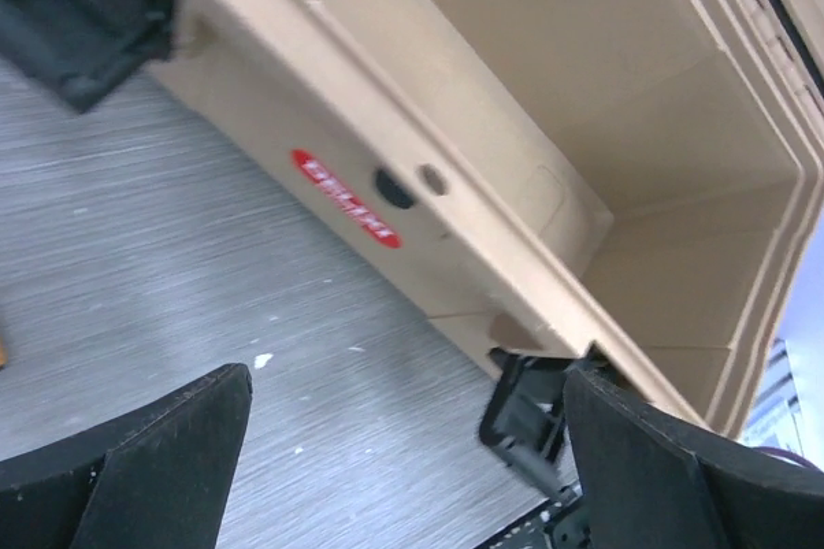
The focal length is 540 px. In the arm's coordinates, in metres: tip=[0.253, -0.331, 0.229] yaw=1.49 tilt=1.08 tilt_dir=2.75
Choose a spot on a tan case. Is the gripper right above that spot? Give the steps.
Tan case: at (609, 151)
Going straight down, the gripper lands at: (236, 375)
Offset right in the image ≈ 0.262 m
Offset up in the image ≈ 0.181 m
Image right, in the arm's axes = (cos(yaw), sin(yaw)) = (cos(1.49), sin(1.49)) = (0.081, 0.997)
Image up, in the arm's axes = (-sin(yaw), cos(yaw)) = (-0.997, 0.081)
Move = offset right * image right + offset up * image up = 0.262 * (0.081, 0.997) + 0.181 * (-0.997, 0.081) = (-0.159, 0.276) m
Goal = tip + move = (0.253, -0.331) + (-0.159, 0.276) = (0.094, -0.055) m
Length of the move = sqrt((-0.159)^2 + 0.276^2) = 0.319 m
Lined up (within 0.02 m)? 0.319 >= 0.02, so no
